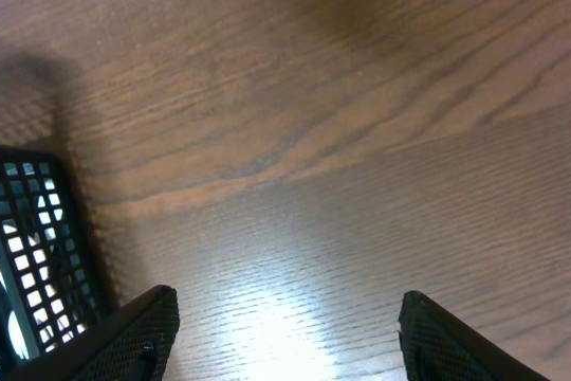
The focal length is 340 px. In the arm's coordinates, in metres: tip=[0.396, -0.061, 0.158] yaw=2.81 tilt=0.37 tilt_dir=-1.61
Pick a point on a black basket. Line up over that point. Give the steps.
Black basket: pixel (25, 274)
Going straight down, the gripper lands at: (312, 218)
Offset right in the picture ≈ -0.178 m
Offset up in the picture ≈ -0.029 m
Picture right, in the arm's axes = (cos(yaw), sin(yaw)) = (cos(2.81), sin(2.81)) = (-0.946, 0.326)
Picture up, in the arm's axes = (-sin(yaw), cos(yaw)) = (-0.326, -0.946)
Move = offset right · picture right + offset up · picture up = -0.178 · (-0.946, 0.326) + (-0.029) · (-0.326, -0.946) = (0.178, -0.031) m
Goal = tip + move = (0.396, -0.061) + (0.178, -0.031) = (0.574, -0.092) m
Distance to move = √(0.178² + (-0.031)²) = 0.181 m
Lined up before the move (within 0.02 m)? 0.181 ≥ 0.02, so no
